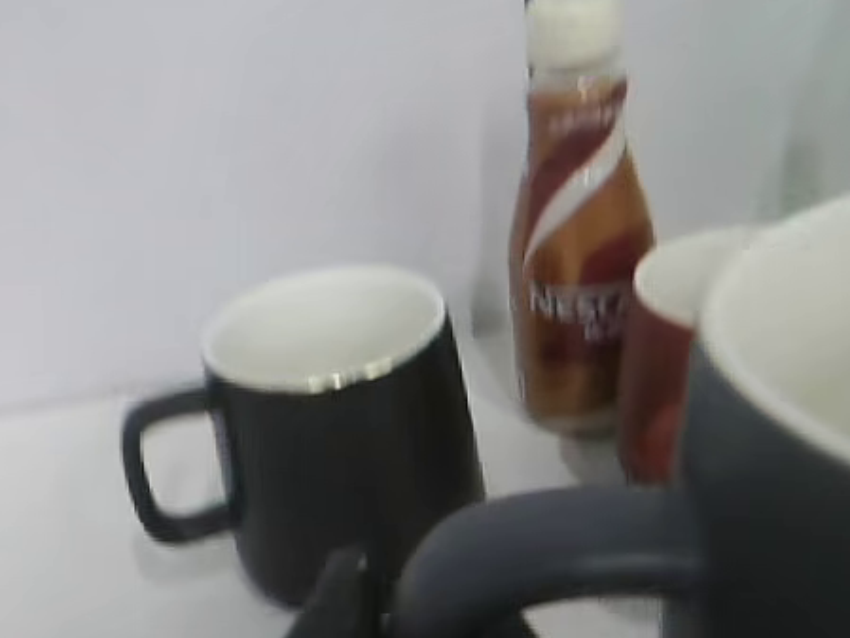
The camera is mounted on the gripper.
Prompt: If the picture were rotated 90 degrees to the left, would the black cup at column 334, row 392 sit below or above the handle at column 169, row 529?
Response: above

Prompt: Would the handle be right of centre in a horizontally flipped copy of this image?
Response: yes

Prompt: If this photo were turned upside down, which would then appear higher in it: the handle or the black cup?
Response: the handle

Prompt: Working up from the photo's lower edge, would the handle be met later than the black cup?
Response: no

